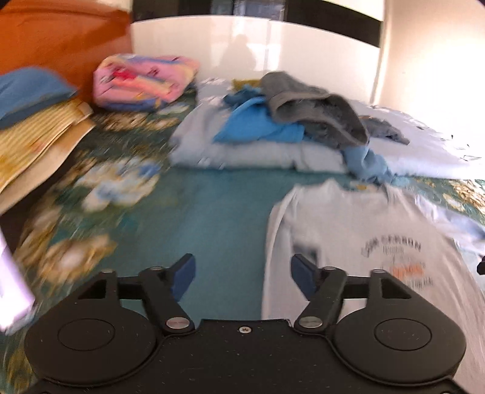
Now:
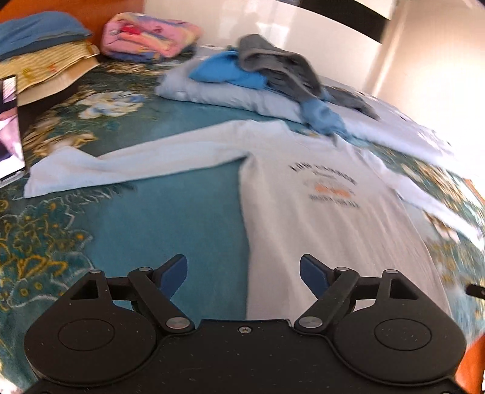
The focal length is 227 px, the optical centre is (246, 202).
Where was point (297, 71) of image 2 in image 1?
[335, 113]
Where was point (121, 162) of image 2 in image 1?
hidden
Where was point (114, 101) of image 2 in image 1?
[121, 178]
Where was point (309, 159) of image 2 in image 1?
[372, 230]
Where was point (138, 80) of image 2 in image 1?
[143, 138]
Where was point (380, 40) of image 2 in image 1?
[379, 44]
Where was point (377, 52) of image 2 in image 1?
[377, 58]
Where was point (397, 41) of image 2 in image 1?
[388, 39]
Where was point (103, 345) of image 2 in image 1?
on the gripper
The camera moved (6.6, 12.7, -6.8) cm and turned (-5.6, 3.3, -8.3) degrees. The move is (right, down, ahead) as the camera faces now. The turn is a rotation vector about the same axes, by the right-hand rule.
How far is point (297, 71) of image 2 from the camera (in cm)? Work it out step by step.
In image 1: (335, 113)
Lens distortion: too large to triangulate
Depth ~ 49.7 cm
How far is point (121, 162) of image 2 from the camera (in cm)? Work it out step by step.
In image 1: hidden, so can't triangulate
Depth ~ 28.9 cm
